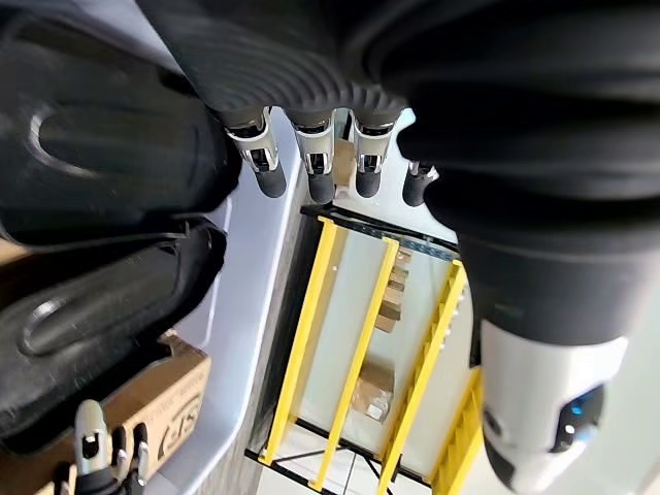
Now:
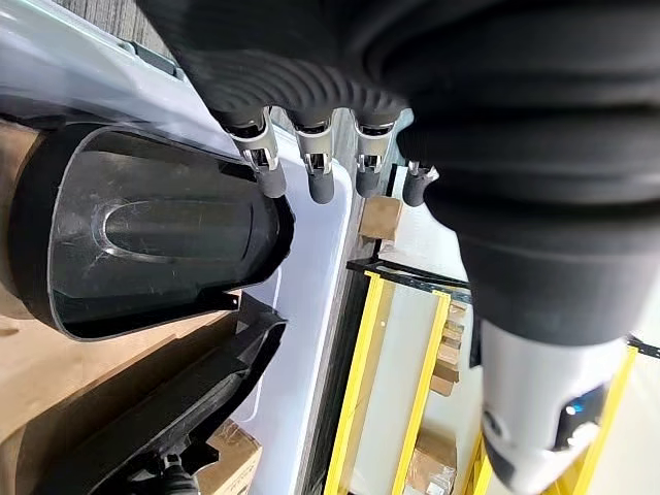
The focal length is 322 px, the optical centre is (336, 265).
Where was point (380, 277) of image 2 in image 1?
[333, 223]
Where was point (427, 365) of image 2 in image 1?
[373, 306]
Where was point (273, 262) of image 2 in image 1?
[221, 192]
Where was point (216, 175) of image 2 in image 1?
[156, 87]
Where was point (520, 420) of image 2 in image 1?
on the gripper
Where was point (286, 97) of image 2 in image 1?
on the gripper
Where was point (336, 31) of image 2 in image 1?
on the gripper
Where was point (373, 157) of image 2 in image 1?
on the gripper
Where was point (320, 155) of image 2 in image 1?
on the gripper
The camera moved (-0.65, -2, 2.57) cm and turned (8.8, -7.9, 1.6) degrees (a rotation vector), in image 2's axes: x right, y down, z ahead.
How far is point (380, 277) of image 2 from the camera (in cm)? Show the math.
In image 1: (333, 223)
Lens distortion: small
Corrected for the turn = (333, 223) rotated by (-8.8, 7.9, -1.6) degrees = (377, 272)
Disparity in y = 272 − 277 = -5 px, too small to triangulate
Estimated depth ≈ 125.7 cm
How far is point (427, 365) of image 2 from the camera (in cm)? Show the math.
In image 1: (373, 306)
Lens distortion: small
Corrected for the turn = (373, 306) rotated by (-8.8, 7.9, -1.6) degrees = (423, 358)
Disparity in y = 358 − 365 = -7 px, too small to triangulate
Estimated depth ≈ 120.8 cm
